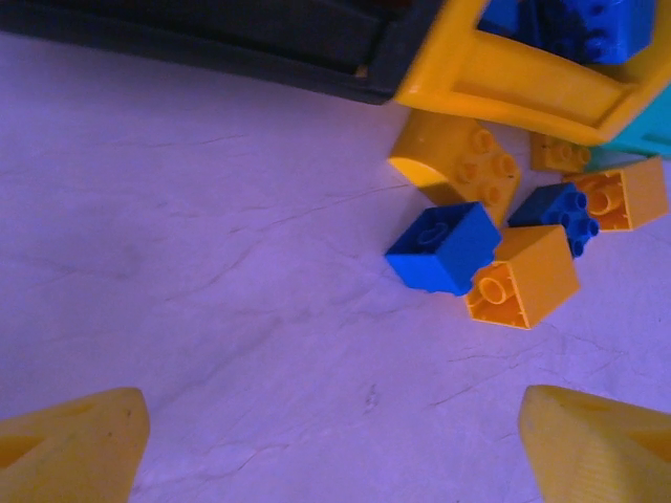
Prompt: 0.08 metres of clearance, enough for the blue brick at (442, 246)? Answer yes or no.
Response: yes

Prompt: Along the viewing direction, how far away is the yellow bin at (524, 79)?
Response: around 0.146 metres

